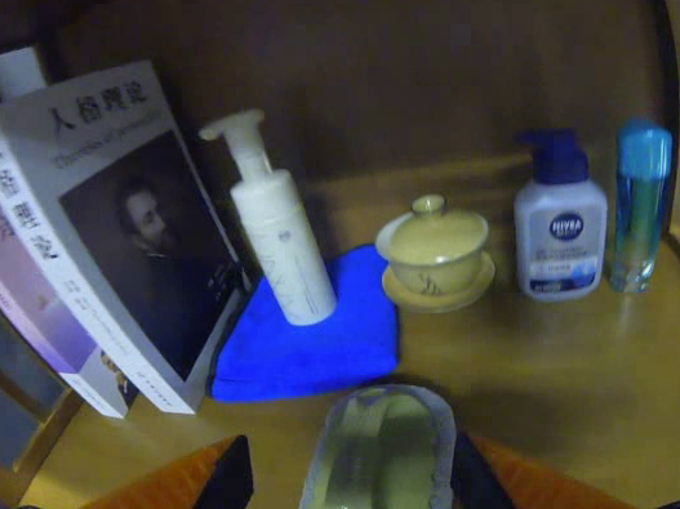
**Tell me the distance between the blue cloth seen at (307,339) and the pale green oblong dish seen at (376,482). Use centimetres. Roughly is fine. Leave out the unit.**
14

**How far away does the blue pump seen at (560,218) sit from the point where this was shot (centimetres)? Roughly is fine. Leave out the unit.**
23

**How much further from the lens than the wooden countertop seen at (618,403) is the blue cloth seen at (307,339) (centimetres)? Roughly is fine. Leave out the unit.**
9

